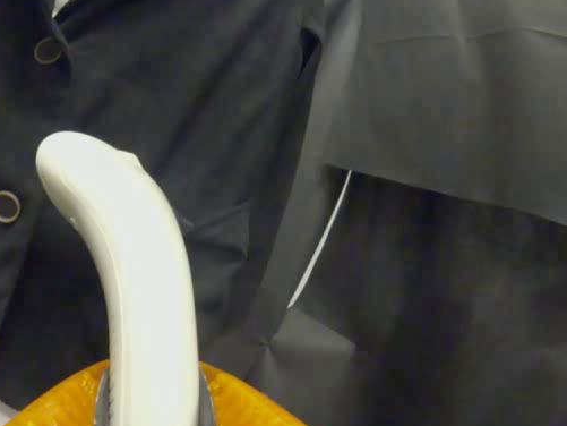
Where along the depth axis is the black short-sleeved jacket seen at <106, 114>, counting from the camera, in mm? Just the number.
213
How far away does the steamer seen at <254, 419> sit from the point where this was shot, in mm? Just the number.
93
Check whether the distance from the camera to the spot at <168, 154> exceeds 400 millimetres.
No
Depth-wise, which is further back, the spot at <389, 287> or the spot at <300, 100>?
spot at <389, 287>
